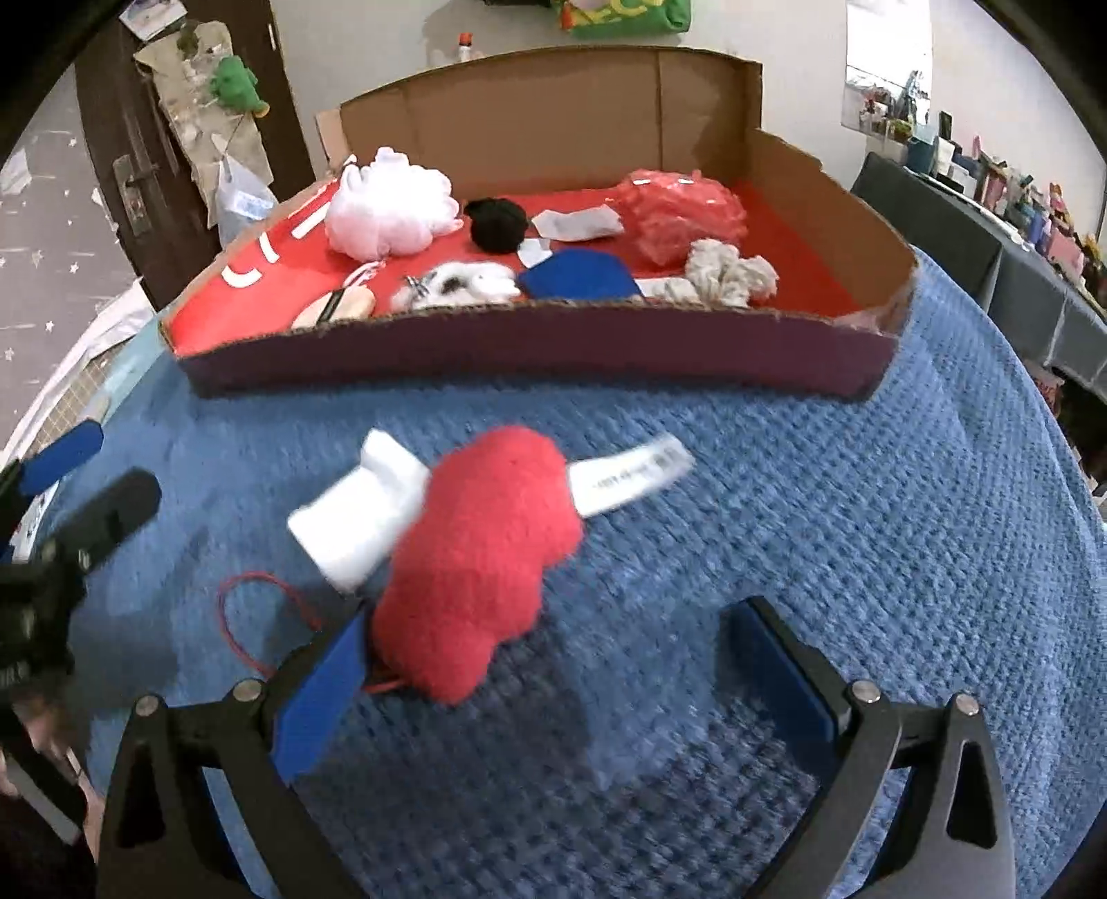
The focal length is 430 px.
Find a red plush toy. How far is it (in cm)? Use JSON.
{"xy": [497, 519], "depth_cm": 10.1}
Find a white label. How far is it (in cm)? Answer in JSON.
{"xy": [601, 485], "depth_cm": 12.7}
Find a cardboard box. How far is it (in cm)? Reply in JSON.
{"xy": [536, 123], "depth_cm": 25.5}
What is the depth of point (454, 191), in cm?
31.1
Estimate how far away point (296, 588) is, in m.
0.121
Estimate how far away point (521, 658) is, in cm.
10.4
